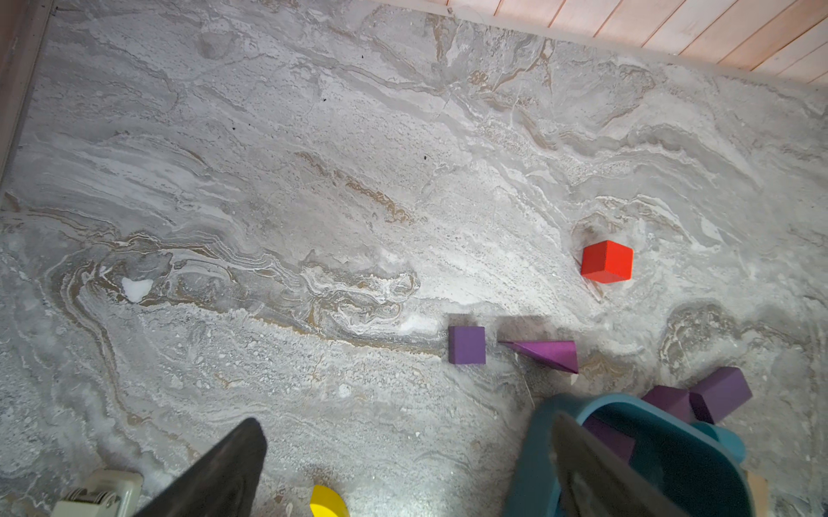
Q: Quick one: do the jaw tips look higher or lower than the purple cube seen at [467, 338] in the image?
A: lower
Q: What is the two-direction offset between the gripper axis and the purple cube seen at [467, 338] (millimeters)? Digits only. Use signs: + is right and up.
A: (51, -77)
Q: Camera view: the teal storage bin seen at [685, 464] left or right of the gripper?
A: right
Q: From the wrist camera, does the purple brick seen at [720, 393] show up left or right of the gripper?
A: right
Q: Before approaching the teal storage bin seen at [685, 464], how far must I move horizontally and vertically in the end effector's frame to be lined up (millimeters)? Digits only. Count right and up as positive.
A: (235, -163)
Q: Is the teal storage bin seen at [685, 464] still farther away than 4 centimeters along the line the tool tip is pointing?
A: yes
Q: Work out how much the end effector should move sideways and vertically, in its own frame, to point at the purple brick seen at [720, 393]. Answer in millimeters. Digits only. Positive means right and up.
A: (307, -146)
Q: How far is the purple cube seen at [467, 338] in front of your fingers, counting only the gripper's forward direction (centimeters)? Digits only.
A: 13.1
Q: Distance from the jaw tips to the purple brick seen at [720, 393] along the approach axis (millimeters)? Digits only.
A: 137
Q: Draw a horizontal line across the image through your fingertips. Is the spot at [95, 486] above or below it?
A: below
